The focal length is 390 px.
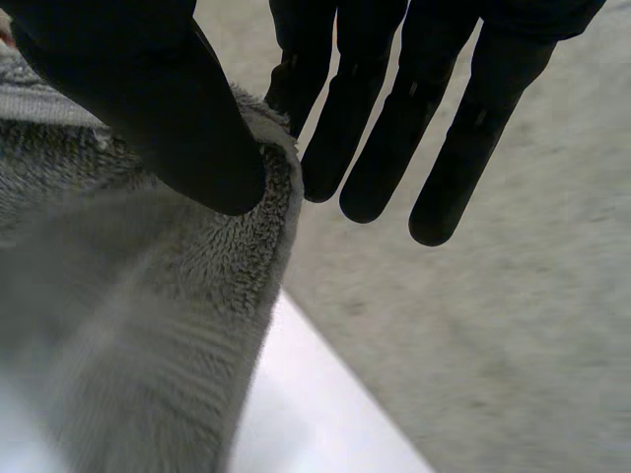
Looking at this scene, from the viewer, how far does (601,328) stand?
0.448 metres

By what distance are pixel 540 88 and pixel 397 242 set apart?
0.268 m

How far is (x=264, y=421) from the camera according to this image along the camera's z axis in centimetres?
36.9

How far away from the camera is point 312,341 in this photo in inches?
22.02

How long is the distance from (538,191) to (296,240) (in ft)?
1.130

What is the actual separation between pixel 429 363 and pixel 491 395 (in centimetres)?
8.4

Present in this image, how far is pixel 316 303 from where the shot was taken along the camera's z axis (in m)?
0.601

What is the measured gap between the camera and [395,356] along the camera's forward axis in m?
0.547

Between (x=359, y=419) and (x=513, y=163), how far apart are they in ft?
1.253

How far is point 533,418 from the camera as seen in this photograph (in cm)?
47.2

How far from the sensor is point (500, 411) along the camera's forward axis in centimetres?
48.8

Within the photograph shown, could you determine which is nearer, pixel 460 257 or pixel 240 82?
pixel 460 257

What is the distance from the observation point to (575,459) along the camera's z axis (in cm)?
45.3

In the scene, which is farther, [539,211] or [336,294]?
[336,294]

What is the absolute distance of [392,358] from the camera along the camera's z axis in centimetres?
54.8

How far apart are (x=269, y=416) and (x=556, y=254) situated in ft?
1.261

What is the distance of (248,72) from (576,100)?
495 mm

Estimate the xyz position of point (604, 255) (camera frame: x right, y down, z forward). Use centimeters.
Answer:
(34.3, 2.6, 45.1)

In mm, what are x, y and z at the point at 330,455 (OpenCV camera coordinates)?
(19, 228, 395)

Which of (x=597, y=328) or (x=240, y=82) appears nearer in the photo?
(x=597, y=328)

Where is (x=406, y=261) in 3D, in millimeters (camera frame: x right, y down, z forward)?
(133, 40, 547)
